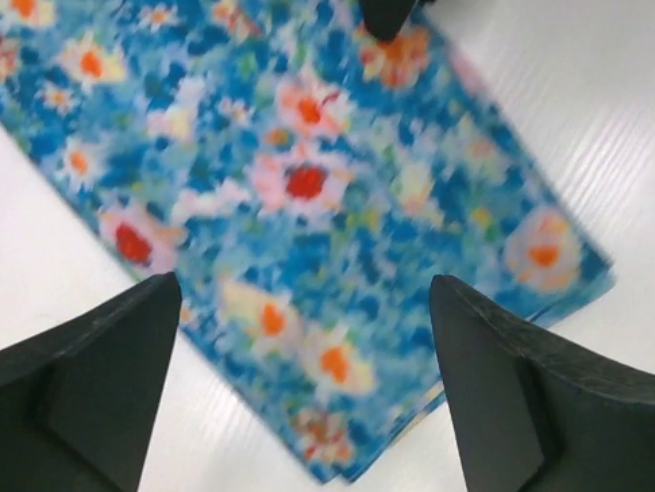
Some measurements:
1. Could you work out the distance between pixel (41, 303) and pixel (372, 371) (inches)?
7.6 in.
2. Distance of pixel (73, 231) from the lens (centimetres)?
29.9 cm.
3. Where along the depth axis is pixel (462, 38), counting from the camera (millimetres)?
272 mm.
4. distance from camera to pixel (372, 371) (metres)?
0.275 m.
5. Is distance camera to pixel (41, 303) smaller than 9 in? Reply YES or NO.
NO.
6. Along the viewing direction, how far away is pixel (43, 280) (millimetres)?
302 mm.
